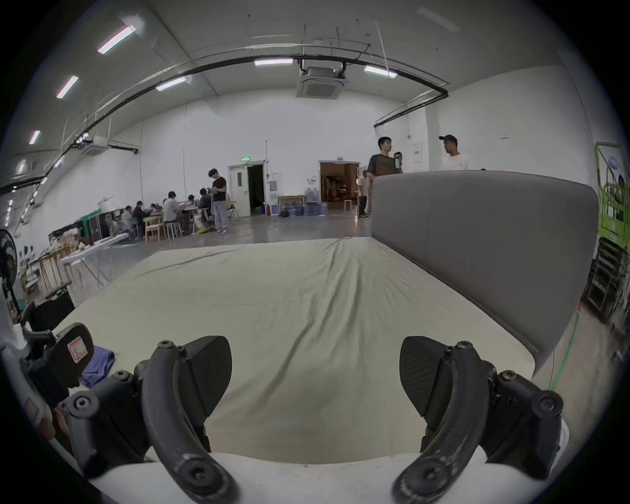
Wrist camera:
Q: What's the distance to the spot at pixel (213,212) from the camera position?
A: 22.3ft
B: 14.0ft
A: B: 14.0ft
Q: What depth does the camera see the grey headboard @ (477,246) at?
A: 3.9ft
B: 2.6ft
C: 6.0ft
D: 1.7ft
A: D: 1.7ft
Q: Estimate the true distance between the spot at pixel (187,311) and the grey headboard @ (477,246).
A: 2.6ft
B: 1.3ft
C: 1.8ft
D: 3.6ft
A: D: 3.6ft
